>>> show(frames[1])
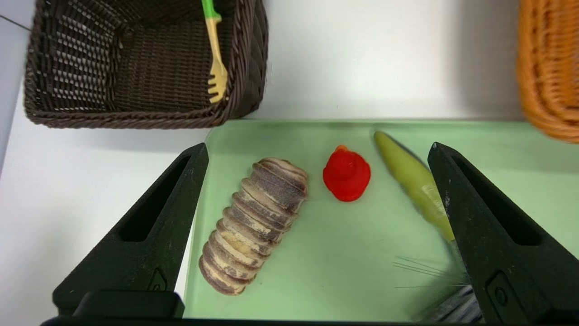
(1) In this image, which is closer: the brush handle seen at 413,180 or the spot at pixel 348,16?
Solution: brush handle seen at 413,180
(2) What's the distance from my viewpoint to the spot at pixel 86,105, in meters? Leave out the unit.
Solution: 0.392
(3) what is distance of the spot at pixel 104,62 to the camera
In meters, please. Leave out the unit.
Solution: 0.416
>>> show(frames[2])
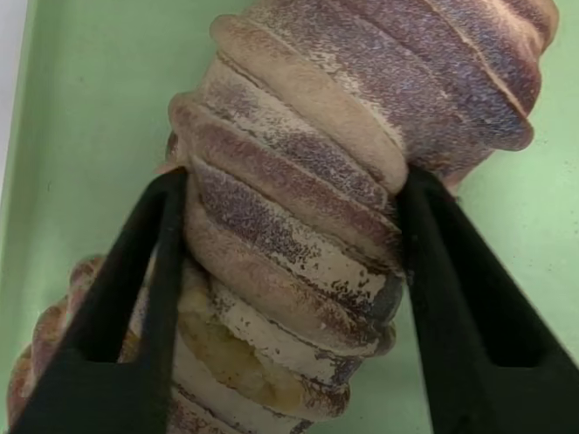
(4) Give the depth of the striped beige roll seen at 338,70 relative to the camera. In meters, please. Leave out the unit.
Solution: 0.110
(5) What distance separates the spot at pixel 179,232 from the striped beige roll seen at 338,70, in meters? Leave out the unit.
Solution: 0.044
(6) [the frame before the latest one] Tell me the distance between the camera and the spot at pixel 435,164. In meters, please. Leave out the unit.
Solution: 0.114
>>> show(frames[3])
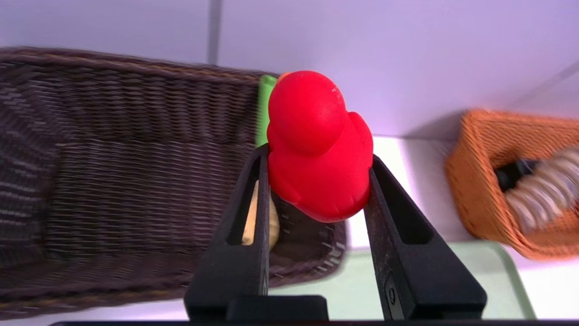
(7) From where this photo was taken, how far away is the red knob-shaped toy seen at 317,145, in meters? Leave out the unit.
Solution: 0.095
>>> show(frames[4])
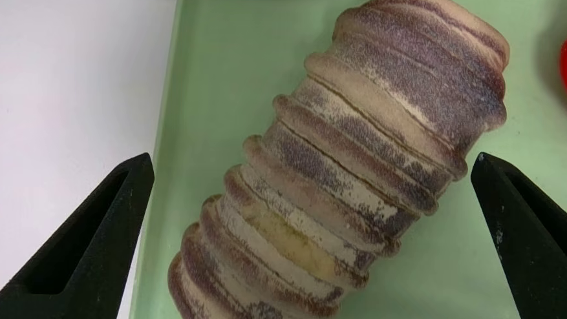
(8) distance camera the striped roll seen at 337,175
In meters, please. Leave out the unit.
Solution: 0.137
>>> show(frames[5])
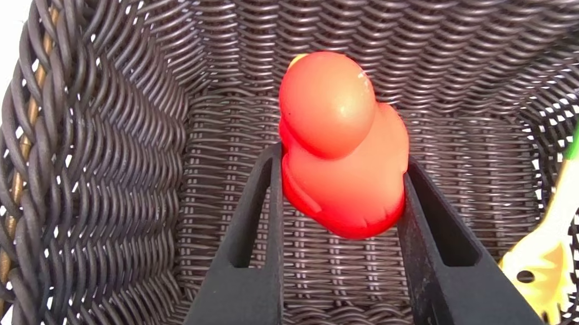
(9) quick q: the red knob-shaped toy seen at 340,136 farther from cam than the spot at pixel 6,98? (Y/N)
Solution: N
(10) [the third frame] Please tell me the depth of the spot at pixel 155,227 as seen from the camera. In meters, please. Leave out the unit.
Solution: 0.295
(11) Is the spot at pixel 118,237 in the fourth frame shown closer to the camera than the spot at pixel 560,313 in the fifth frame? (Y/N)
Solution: Y
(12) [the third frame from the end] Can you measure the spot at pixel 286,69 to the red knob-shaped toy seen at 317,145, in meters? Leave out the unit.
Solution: 0.226
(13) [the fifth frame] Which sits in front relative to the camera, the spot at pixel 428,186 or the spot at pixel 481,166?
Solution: spot at pixel 428,186
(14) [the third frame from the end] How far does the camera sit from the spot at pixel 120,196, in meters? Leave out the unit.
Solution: 0.300
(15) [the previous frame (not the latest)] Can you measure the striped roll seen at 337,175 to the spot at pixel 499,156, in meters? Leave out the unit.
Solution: 0.071
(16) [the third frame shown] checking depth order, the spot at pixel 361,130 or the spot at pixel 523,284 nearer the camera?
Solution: spot at pixel 361,130
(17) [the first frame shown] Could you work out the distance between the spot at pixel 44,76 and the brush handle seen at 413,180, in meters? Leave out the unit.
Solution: 0.443
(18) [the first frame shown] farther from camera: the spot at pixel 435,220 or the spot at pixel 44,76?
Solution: spot at pixel 44,76
